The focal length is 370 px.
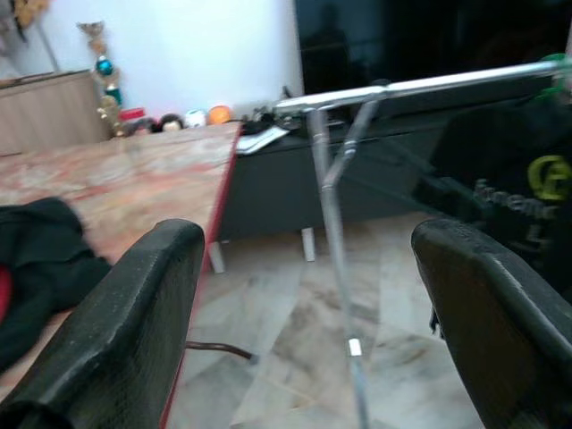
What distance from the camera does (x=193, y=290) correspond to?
96 millimetres

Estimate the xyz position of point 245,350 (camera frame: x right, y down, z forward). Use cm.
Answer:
(-14.3, 44.1, 118.6)

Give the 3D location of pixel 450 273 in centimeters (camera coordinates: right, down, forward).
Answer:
(3.7, 1.3, 8.4)

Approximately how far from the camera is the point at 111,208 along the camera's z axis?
546 mm

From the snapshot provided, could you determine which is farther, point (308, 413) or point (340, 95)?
point (308, 413)

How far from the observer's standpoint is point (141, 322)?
0.202ft

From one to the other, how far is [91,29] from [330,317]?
137.6 cm

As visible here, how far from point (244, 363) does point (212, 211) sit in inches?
31.86

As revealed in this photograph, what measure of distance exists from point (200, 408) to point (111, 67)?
1274mm

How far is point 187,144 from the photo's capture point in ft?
2.680

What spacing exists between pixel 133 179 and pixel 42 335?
1.263ft

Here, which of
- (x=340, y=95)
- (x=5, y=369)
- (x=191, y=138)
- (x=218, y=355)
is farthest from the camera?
(x=218, y=355)

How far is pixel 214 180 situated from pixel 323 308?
85.6 cm

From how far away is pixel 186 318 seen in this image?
87mm

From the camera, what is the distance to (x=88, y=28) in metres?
1.344

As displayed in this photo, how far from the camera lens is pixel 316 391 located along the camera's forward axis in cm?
102.3

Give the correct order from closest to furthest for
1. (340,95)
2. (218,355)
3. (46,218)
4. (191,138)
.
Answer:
(46,218) → (340,95) → (191,138) → (218,355)

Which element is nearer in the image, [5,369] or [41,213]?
[5,369]

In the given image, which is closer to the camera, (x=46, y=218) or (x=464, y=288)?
(x=464, y=288)

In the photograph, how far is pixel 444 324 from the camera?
0.289 ft

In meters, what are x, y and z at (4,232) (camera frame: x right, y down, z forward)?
(-0.281, 0.016, 0.357)

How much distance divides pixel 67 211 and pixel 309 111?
36.7cm

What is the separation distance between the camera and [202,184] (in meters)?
0.579
